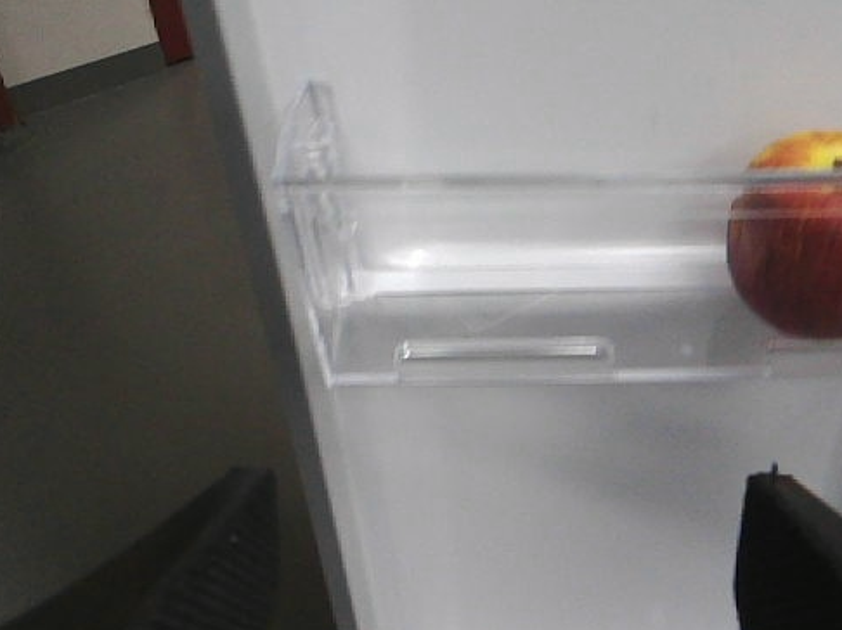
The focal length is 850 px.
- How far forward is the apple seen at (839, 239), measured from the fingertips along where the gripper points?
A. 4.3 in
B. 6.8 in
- B. 6.8 in
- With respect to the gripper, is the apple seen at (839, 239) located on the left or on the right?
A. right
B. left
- A. right
